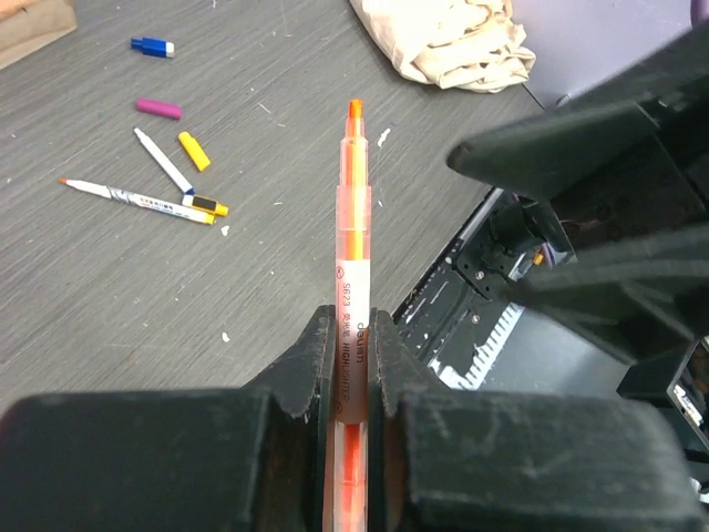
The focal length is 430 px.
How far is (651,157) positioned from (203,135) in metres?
0.403

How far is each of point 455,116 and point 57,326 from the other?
53.0 cm

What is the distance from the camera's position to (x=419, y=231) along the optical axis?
1.754ft

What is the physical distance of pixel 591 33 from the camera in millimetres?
640

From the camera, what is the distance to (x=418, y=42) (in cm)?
54.8

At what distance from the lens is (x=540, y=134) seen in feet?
0.519

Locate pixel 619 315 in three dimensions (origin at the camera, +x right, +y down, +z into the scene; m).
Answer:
(0.096, 0.017, 0.157)

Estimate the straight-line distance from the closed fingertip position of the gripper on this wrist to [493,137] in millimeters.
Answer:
83

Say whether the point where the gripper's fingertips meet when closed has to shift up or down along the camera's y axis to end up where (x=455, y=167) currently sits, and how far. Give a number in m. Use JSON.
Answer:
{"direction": "up", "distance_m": 0.054}

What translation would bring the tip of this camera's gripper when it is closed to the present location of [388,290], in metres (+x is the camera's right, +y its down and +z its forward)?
(0.040, 0.009, 0.348)

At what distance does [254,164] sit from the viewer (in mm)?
467

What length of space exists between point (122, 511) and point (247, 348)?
404mm

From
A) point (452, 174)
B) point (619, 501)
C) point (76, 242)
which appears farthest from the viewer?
point (452, 174)

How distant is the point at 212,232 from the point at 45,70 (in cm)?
21.3

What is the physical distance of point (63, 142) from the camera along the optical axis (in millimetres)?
395

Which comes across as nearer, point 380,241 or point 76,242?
point 76,242

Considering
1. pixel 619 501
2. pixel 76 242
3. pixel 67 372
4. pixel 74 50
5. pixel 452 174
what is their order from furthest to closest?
pixel 452 174
pixel 74 50
pixel 76 242
pixel 67 372
pixel 619 501

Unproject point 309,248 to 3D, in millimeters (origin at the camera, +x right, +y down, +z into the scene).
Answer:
(-49, -20, 470)

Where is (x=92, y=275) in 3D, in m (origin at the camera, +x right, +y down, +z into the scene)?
(-0.231, 0.007, 0.380)

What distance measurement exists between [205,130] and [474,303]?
36.8cm

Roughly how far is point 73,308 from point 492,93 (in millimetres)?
607

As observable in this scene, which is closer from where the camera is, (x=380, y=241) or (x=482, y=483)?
(x=482, y=483)

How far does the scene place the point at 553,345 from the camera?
577mm

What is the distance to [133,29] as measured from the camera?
17.61 inches

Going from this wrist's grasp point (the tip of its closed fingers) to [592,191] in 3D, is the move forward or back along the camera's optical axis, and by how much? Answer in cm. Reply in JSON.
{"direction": "forward", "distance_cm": 4.3}

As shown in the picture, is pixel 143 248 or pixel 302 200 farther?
pixel 302 200

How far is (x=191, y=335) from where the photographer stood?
40.1 centimetres
